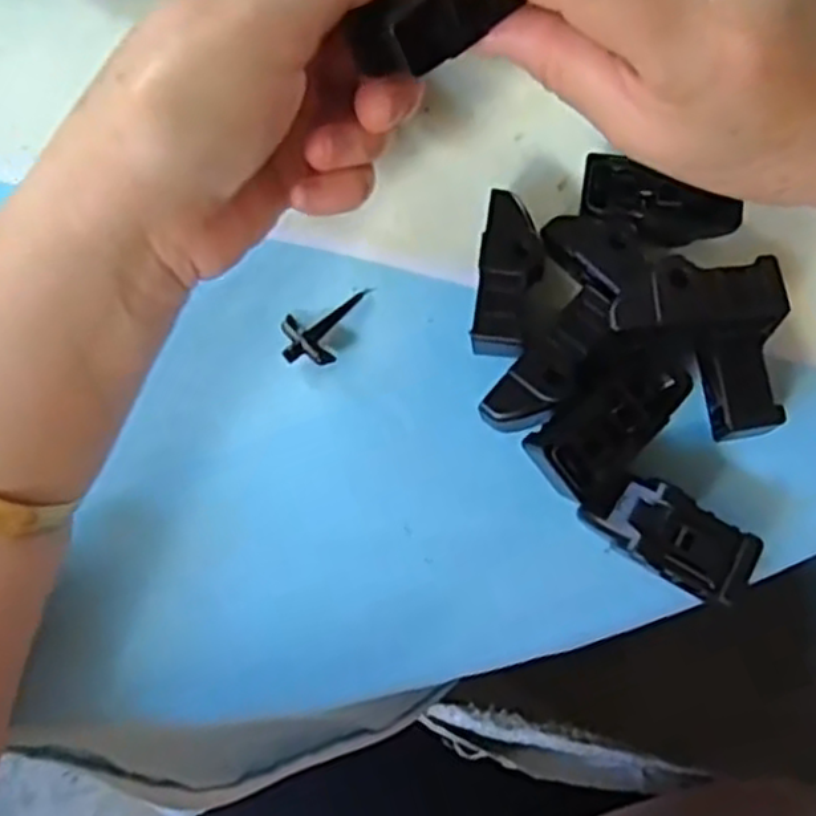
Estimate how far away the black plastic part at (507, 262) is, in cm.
28.3
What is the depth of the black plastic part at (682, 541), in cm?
26.1
